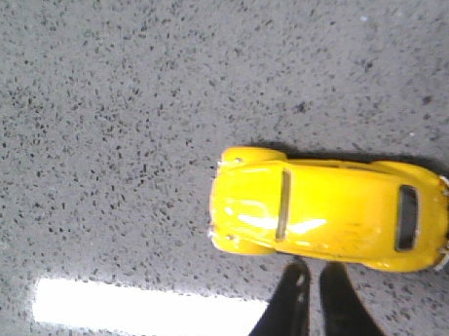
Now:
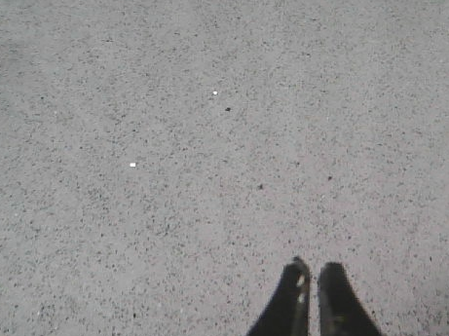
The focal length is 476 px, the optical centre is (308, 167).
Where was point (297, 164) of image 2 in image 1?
[368, 66]
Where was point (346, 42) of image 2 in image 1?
out of view
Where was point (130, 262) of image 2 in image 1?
[88, 226]
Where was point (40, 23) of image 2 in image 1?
out of view
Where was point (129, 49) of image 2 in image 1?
out of view
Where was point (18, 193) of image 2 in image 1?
out of view
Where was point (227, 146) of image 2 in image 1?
[241, 20]
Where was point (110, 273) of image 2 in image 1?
[57, 241]
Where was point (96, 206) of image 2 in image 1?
[25, 122]
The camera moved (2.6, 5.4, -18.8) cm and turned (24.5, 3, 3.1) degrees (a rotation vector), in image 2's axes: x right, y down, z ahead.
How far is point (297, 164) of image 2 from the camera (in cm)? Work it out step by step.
In image 1: (368, 66)
Lens distortion: small
Corrected for the turn = (368, 66) rotated by (-24.5, -3, -3.1) degrees = (343, 270)
Disparity in y = 270 - 164 = 106 px
Pixels from centre = 270 - 167 = 103 px
Depth = (focal length × move down - pixels from centre × move ahead) / disparity = (476 × 5.4 - 103 × (-18.8)) / 106 = (2570.4 - (-1936.4)) / 106 = 4506.8 / 106 = 42.5 cm
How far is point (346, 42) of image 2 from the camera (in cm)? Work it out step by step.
In image 1: out of view, so can't triangulate
Estimated depth ≈ 48.6 cm
